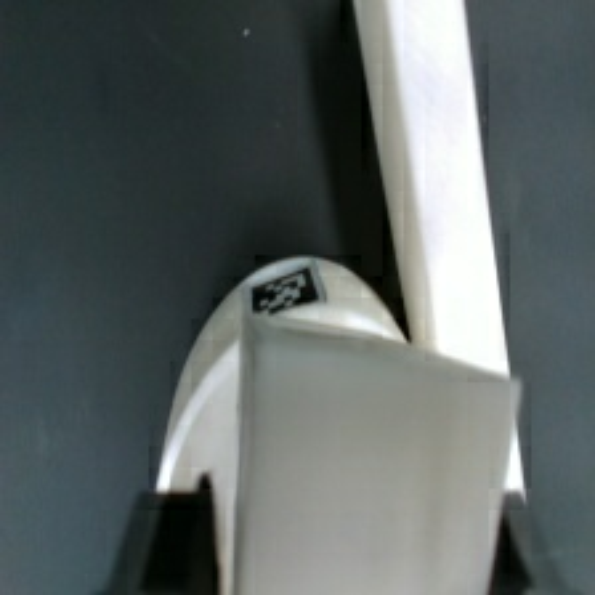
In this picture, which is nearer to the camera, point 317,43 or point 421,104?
point 421,104

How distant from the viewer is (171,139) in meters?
0.136

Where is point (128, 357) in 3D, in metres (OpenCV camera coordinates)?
(-0.060, 0.013, 0.145)

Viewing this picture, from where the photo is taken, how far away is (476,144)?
0.118m

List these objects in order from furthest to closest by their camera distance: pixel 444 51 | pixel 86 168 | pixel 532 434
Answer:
pixel 532 434 > pixel 86 168 > pixel 444 51

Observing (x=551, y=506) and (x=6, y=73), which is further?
(x=551, y=506)

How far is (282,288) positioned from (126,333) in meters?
0.060

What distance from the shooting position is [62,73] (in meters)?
0.128

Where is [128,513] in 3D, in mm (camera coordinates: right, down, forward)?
(-63, 45, 154)

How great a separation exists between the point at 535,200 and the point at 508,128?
0.065 feet

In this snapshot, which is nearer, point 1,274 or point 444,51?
point 444,51

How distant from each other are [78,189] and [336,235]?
0.278ft

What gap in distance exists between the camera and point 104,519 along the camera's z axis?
0.503 ft

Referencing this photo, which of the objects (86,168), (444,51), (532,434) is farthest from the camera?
(532,434)

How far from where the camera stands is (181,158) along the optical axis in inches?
5.40

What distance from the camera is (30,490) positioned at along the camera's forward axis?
0.148m

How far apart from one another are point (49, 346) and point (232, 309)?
0.206ft

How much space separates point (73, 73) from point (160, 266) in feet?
0.137

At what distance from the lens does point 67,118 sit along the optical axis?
0.130 meters

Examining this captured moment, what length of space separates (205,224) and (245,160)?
0.060ft

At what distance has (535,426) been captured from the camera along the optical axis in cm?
17.4

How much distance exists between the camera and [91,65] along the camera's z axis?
0.423 ft

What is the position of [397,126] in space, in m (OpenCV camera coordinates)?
(0.027, -0.027, 0.120)
